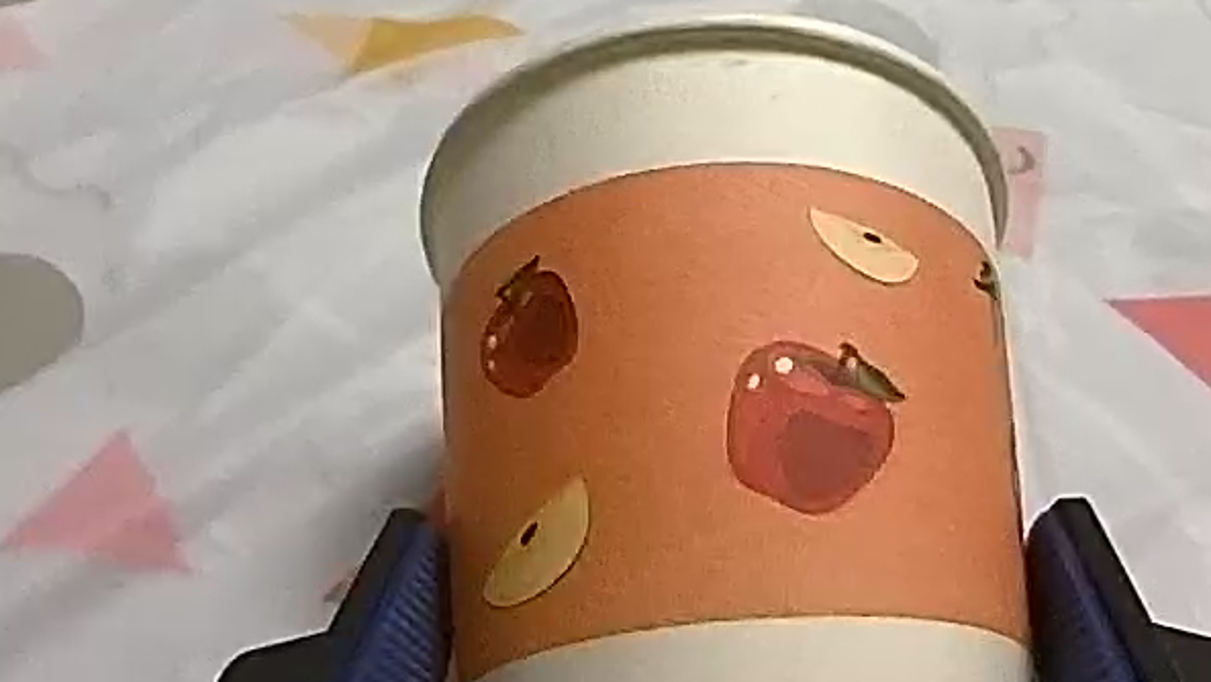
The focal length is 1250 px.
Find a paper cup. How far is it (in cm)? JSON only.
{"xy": [738, 572], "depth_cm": 9.6}
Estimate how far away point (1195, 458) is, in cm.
18.6
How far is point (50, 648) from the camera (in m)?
0.131
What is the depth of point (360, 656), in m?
0.091
